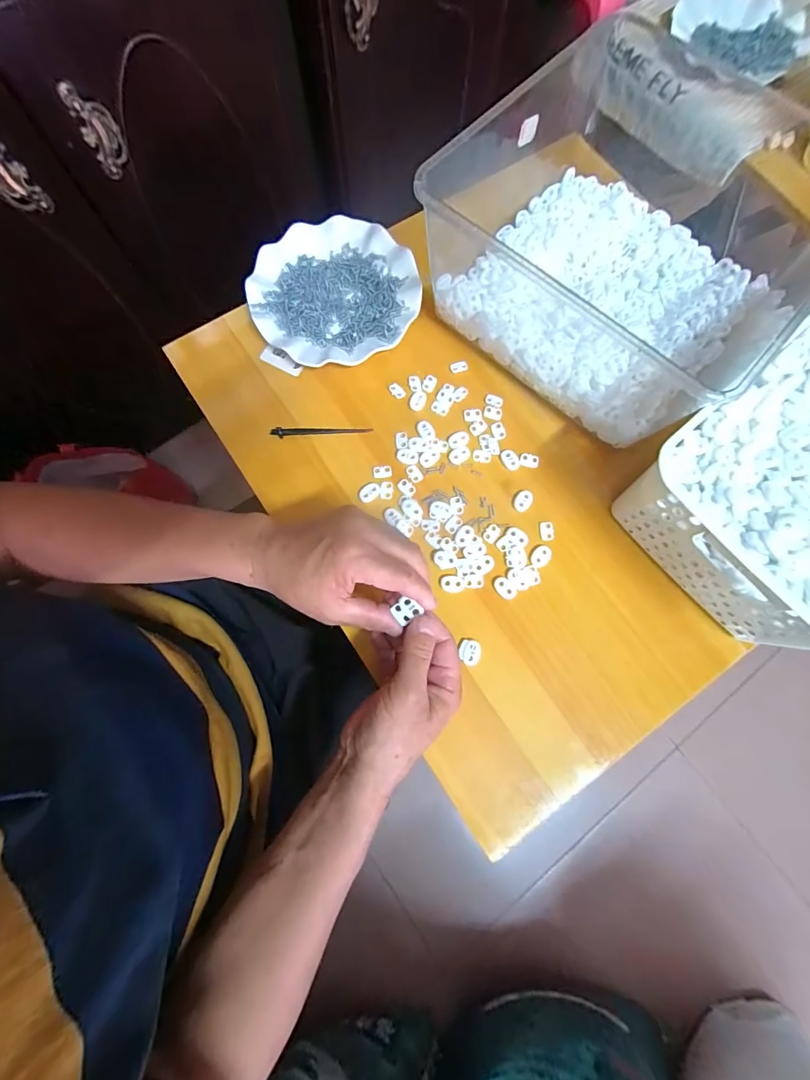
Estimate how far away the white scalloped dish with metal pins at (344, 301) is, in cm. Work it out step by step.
Endpoints: (244, 289), (422, 289)
True size: about 19.6 cm
Apparent size = 422 - 244 = 178 px
Focal length: about 410 px
Distance from the camera = focal length * true size / apparent size = 410 * 19.6 / 178 = 45.1 cm
